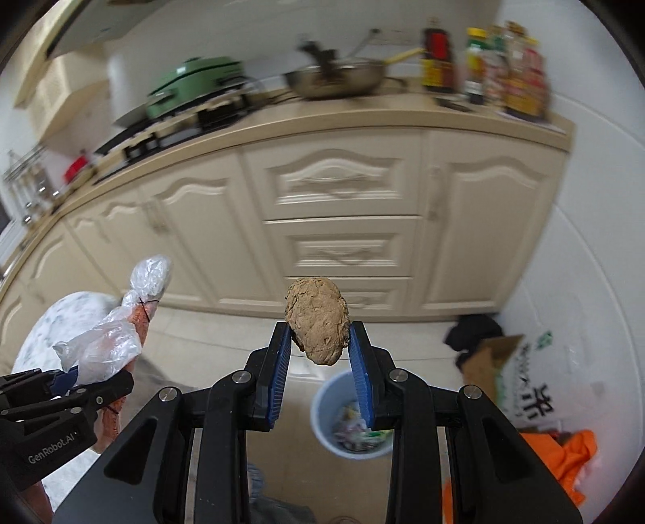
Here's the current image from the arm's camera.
> What's the distance between the wok near (x=335, y=80) and the pale blue trash bin near (x=328, y=406)?
837 millimeters
> Give the 3D distance separating the surface at (x=359, y=345) and the cardboard box near (x=487, y=358).
697 millimeters
> Distance of the cardboard box near (x=487, y=358) from camera < 200 millimeters?
nope
> What is the distance between the camera and the wok near (x=335, y=80)?
475 millimeters
> Estimate the distance that separates the surface at (x=427, y=231) and the green pot near (x=192, y=80).
720 millimeters
